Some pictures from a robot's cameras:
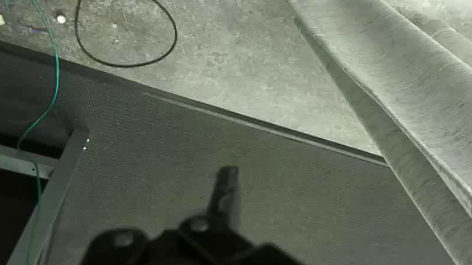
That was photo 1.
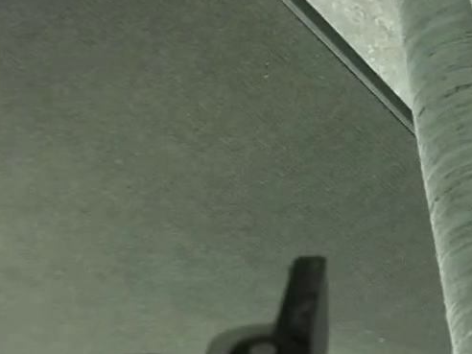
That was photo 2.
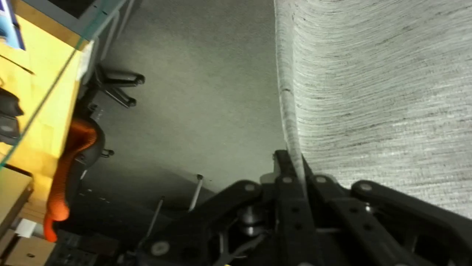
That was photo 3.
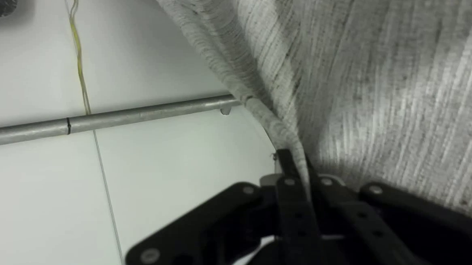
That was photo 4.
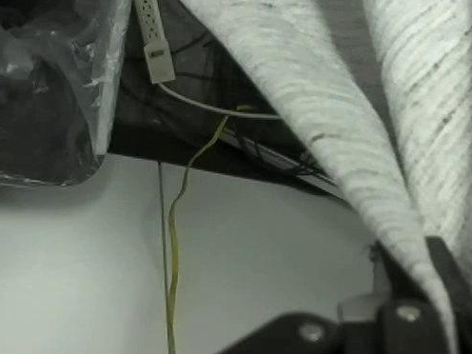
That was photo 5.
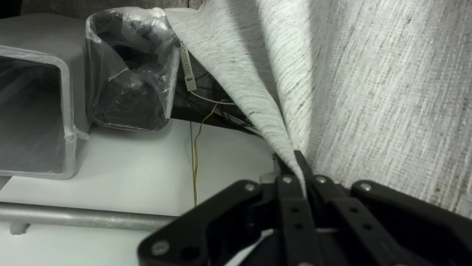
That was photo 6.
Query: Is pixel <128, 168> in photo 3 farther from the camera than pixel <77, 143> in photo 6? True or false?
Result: True
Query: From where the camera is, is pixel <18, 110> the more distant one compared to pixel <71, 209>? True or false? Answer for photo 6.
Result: True
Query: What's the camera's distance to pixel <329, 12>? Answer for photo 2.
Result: 1.32m
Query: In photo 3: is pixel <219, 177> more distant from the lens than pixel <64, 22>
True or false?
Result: True
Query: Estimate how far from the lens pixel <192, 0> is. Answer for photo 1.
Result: 1.30m
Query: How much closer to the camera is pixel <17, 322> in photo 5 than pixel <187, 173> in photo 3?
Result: 2.35m
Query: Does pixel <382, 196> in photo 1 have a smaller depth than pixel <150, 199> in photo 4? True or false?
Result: False
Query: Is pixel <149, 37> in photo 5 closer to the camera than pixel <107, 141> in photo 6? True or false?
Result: False
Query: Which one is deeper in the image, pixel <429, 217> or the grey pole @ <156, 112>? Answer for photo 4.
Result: The grey pole @ <156, 112>
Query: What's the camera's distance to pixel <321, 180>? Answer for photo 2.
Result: 1.71m
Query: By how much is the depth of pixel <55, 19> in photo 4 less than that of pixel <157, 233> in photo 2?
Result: 0.84m
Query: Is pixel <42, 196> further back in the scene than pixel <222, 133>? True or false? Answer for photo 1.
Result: False
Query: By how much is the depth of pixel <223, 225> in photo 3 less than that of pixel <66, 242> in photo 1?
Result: 1.70m
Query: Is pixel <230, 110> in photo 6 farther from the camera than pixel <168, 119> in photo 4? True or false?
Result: True
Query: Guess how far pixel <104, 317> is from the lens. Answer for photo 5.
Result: 1.03m
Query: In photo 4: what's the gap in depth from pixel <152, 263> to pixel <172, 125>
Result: 0.87m
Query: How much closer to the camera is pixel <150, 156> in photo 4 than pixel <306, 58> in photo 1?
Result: 0.55m
